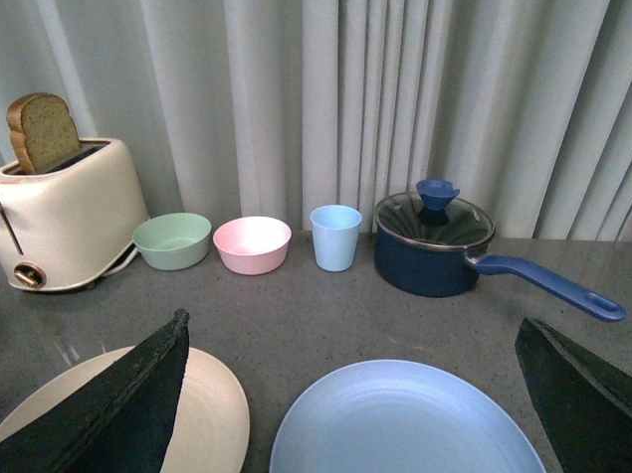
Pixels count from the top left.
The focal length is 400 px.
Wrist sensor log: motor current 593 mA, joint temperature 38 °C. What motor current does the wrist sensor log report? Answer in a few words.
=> 593 mA
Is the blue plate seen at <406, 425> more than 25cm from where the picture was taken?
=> Yes
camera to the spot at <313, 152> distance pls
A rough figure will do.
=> 64cm
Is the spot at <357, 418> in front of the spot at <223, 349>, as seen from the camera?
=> Yes
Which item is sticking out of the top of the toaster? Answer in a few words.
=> A slice of bread
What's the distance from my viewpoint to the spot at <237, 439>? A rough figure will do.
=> 34cm
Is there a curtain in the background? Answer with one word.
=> Yes
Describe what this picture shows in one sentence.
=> A dark tabletop in front of a grey curtain holds a cream toaster with bread, green and pink bowls, a light blue cup, a navy pot with a lid, and two plates, with dark gripper fingers at the sides.
